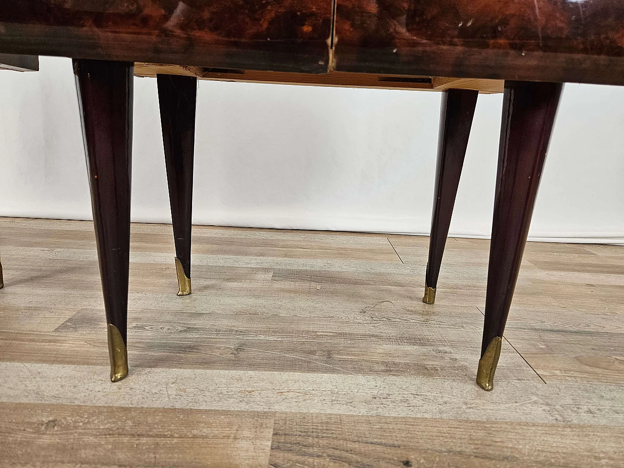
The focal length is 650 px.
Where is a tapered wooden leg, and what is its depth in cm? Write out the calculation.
Pixel: (108, 186)
Endpoints: (104, 62), (121, 379)
Size in pixels = sqrt((121 - 104)**2 + (379 - 62)**2) = 317 px
Actual size ~ 32.3 cm
Distance = focal length * actual size / size in pixels = 650 * 32.3 / 317 = 66.2 cm
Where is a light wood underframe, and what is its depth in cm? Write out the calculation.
Pixel: (323, 77)
Endpoints: (134, 70), (503, 85)
Size in pixels = sqrt((503 - 134)**2 + (85 - 70)**2) = 369 px
Actual size ~ 49.7 cm
Distance = focal length * actual size / size in pixels = 650 * 49.7 / 369 = 87.5 cm
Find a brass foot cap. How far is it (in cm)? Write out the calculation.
Pixel: (117, 354)
Endpoints: (112, 323), (120, 379)
Size in pixels = sqrt((120 - 112)**2 + (379 - 323)**2) = 57 px
Actual size ~ 6.2 cm
Distance = focal length * actual size / size in pixels = 650 * 6.2 / 57 = 70.7 cm
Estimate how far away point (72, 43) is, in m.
0.593
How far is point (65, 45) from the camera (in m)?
0.594
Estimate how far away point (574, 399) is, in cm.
73.5
